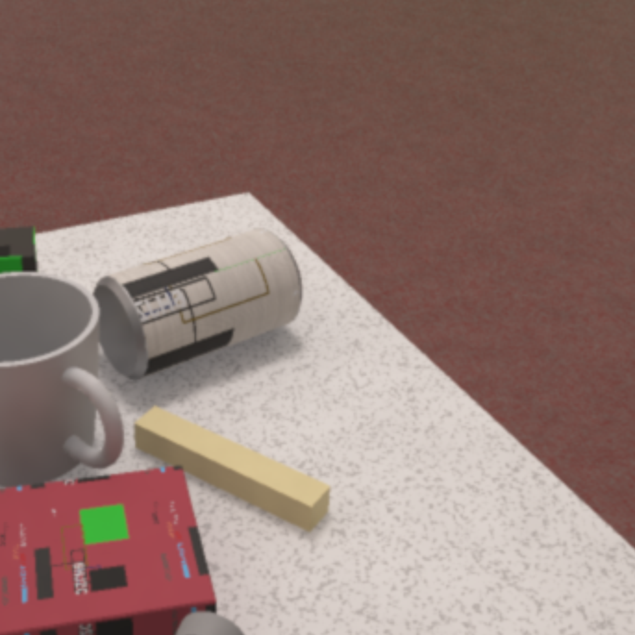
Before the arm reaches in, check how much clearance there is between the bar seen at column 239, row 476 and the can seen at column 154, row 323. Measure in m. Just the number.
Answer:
0.031
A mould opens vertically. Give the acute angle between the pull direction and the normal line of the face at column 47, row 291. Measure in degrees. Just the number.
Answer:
88
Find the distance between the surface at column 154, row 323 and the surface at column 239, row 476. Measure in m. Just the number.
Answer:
0.111
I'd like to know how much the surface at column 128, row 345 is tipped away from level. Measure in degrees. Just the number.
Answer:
89
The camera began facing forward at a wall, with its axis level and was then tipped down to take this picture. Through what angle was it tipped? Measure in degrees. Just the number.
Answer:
33
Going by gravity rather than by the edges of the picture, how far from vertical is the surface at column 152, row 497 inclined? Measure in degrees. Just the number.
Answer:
90
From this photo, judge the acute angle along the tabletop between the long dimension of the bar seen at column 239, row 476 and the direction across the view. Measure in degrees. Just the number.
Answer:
31
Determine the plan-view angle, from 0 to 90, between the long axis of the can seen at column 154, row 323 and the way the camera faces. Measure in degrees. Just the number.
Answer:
50
